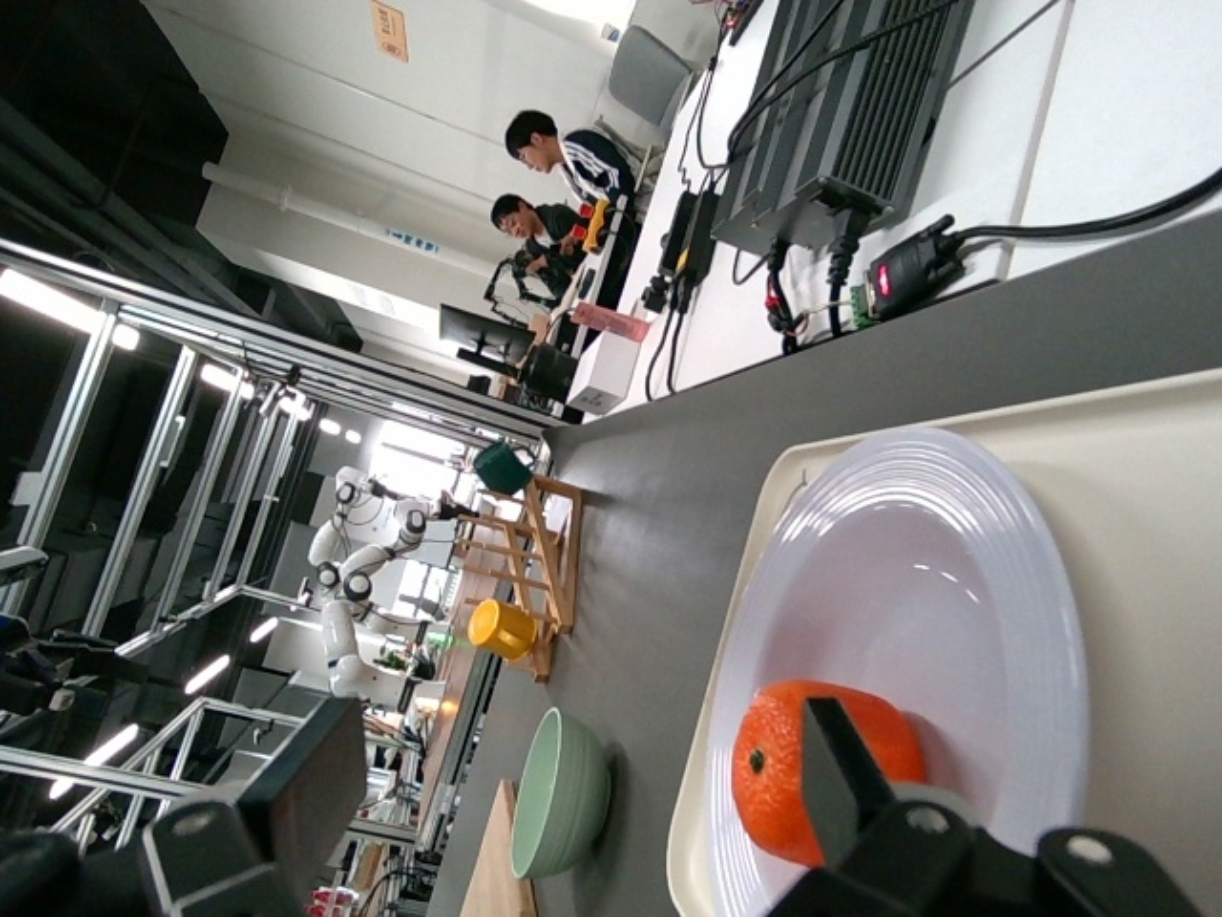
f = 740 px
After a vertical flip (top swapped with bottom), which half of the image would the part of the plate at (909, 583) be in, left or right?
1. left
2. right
2
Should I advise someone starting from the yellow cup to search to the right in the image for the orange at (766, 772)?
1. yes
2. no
1
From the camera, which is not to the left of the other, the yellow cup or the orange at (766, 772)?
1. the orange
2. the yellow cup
1
